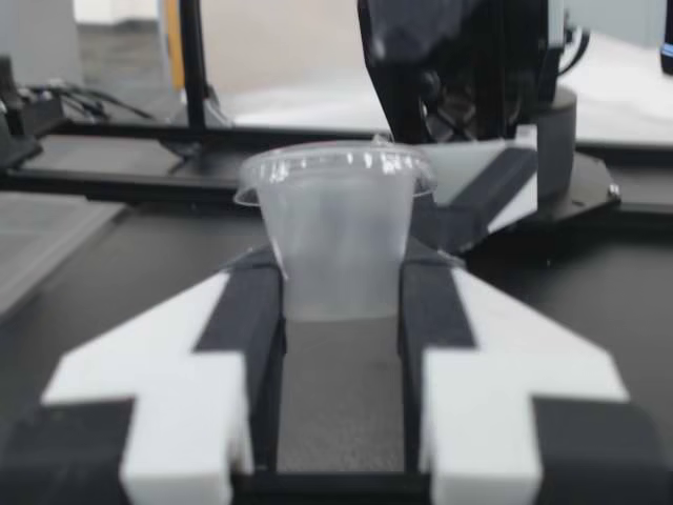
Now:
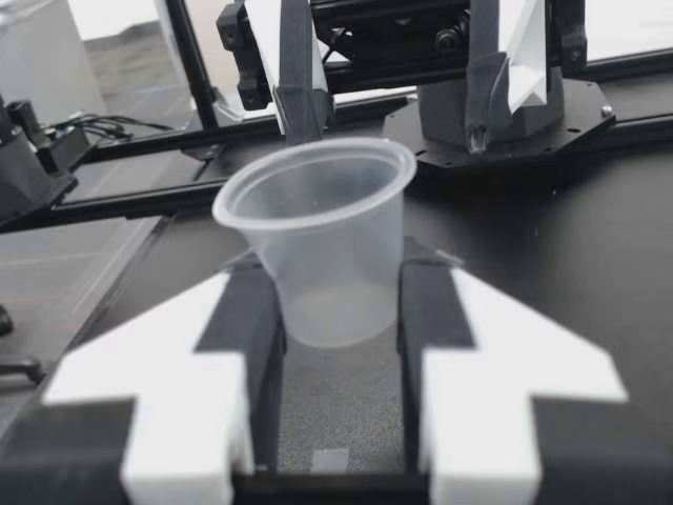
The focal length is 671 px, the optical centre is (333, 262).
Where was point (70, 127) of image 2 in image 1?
[47, 93]
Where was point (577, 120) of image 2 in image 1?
[583, 194]
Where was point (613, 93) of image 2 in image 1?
[617, 176]
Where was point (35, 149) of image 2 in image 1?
[4, 108]
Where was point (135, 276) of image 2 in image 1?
[85, 261]
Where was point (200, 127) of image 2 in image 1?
[185, 122]
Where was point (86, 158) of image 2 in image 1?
[57, 129]
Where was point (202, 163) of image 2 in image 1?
[180, 159]
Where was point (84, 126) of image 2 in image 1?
[62, 95]
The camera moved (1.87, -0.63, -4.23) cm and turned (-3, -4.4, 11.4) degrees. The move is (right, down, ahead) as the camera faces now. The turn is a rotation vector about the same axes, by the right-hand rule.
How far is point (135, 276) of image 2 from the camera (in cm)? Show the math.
Same point in image 1: (85, 261)
Lens distortion: small
With the camera's turn undone = (85, 261) rotated by (3, 4.4, -11.4) degrees = (143, 269)
Disparity in x = 143 - 135 = 8 px, too small to triangulate
Depth by eye ~ 57.1 cm
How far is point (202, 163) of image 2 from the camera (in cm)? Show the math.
Same point in image 1: (180, 159)
Lens distortion: small
With the camera's turn undone = (180, 159) rotated by (3, 4.4, -11.4) degrees = (211, 152)
Disparity in y = 152 - 163 = -11 px
Pixels from centre = 152 - 262 = -110 px
Depth = (focal length * move down - pixels from centre * move ahead) / disparity = (671 * (-0.63) - (-110) * (-4.23)) / (-11) = (-422.73 - 465.3) / (-11) = -888.03 / (-11) = 80.7 cm
